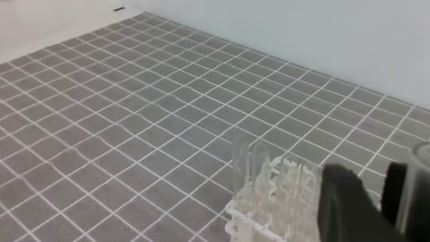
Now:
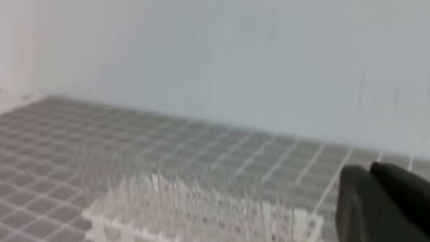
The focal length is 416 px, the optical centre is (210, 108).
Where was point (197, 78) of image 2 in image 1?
[325, 26]
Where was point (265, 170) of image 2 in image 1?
[409, 159]
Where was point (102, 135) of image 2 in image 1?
[210, 79]
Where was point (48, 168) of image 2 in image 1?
[158, 114]
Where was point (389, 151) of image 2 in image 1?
out of view
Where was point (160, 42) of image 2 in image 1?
out of view
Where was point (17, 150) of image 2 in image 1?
[122, 85]
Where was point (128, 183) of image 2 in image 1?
[272, 172]
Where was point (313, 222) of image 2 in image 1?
out of view
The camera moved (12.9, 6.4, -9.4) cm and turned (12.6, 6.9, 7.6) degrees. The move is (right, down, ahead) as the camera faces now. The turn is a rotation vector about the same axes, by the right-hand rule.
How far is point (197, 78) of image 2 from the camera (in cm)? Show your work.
In image 1: (325, 26)
Lens distortion: small
Without the rotation = (325, 26) rotated by (-12.6, -6.9, -7.6) degrees = (265, 109)
Disparity in x = 265 − 197 = 68 px
Pixels from centre = 265 − 210 = 55 px
Depth = (focal length × move right − pixels from centre × move ahead) / disparity = (416 × 12.9 − 55 × (-9.4)) / 68 = (5366.4 − (-517)) / 68 = 5883.4 / 68 = 86.5 cm
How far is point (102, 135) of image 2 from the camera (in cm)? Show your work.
In image 1: (210, 79)
Lens distortion: small
Without the rotation = (210, 79) rotated by (-12.6, -6.9, -7.6) degrees = (162, 175)
Disparity in x = 162 − 102 = 60 px
Pixels from centre = 162 − 210 = -48 px
Depth = (focal length × move right − pixels from centre × move ahead) / disparity = (416 × 12.9 − (-48) × (-9.4)) / 60 = (5366.4 − 451.2) / 60 = 4915.2 / 60 = 81.9 cm
